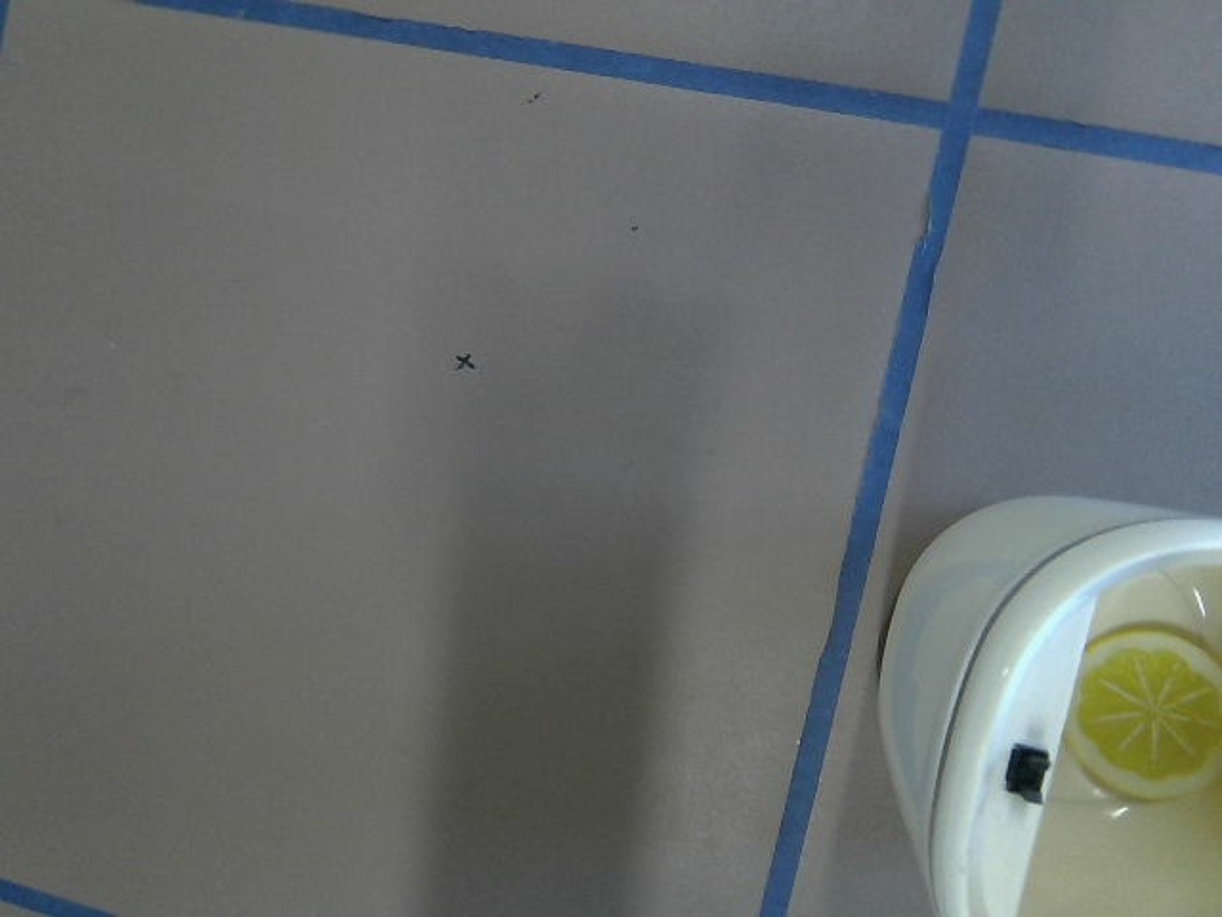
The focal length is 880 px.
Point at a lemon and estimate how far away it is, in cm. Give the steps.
Position in the image: (1142, 730)
Opposite edges: (1143, 627), (1143, 797)
Size in pixels = 797 - 627 = 170 px
Physical size: about 6.3 cm
Distance from the camera = focal length * physical size / size in pixels = 880 * 6.3 / 170 = 32.6 cm
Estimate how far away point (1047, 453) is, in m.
0.325
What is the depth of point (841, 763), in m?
0.341
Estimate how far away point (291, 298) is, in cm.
36.3
